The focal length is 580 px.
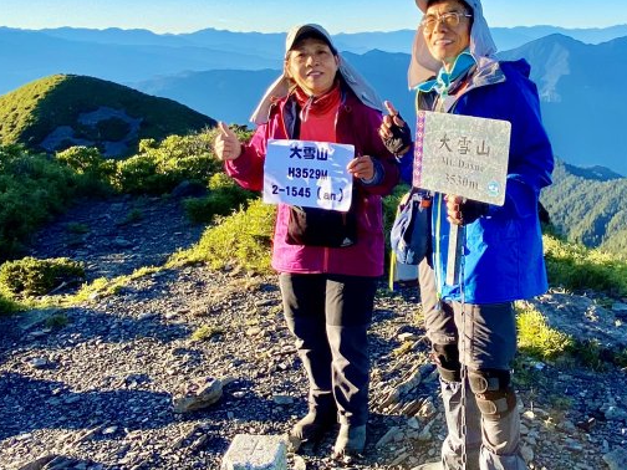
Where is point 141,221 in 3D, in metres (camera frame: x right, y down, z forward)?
(-4.05, -0.40, 15.11)

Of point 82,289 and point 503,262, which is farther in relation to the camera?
point 82,289

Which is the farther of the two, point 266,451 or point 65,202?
point 65,202

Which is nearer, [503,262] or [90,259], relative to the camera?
[503,262]

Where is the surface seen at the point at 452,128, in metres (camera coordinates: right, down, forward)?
(0.86, -0.66, 3.45)

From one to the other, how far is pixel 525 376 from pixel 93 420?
431cm

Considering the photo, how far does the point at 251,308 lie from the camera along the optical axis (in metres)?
8.61

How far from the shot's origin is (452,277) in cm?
358

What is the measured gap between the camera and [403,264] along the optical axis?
13.2 feet

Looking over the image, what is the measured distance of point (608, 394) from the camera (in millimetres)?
5836

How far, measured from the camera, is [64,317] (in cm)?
899

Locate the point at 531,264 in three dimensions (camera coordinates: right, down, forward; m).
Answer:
(1.36, 0.18, 3.49)

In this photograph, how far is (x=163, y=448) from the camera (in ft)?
18.5

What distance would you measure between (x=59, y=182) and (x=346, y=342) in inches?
582

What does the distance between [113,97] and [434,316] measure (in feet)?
243

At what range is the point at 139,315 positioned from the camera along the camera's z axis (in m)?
8.96

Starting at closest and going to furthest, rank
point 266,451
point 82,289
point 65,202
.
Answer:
point 266,451
point 82,289
point 65,202

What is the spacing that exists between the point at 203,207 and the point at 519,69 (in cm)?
1114

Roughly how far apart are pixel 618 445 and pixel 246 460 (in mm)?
3342

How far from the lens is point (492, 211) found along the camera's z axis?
3.44 meters

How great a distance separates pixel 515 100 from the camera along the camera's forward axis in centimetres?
331

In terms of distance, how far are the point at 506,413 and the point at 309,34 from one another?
2892mm

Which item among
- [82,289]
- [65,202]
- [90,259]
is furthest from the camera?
[65,202]
